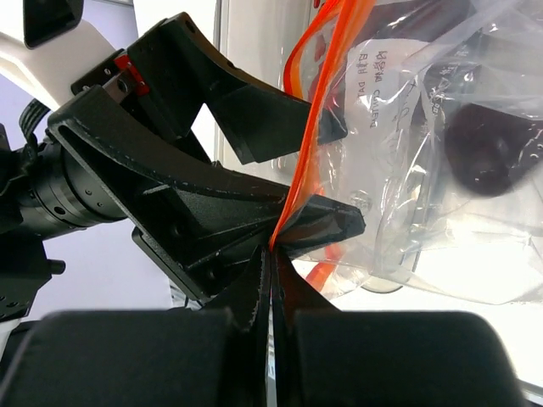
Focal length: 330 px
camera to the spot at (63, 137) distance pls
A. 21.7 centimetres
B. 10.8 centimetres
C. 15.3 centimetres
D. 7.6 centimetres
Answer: B
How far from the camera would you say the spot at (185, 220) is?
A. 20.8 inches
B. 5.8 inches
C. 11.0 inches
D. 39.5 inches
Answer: B
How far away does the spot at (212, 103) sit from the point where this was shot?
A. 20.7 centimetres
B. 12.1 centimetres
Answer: A
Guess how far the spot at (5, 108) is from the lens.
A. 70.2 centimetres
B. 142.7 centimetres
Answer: A
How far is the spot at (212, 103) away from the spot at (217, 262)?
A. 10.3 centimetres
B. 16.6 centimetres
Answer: A
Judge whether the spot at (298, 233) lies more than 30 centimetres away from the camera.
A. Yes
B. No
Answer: B
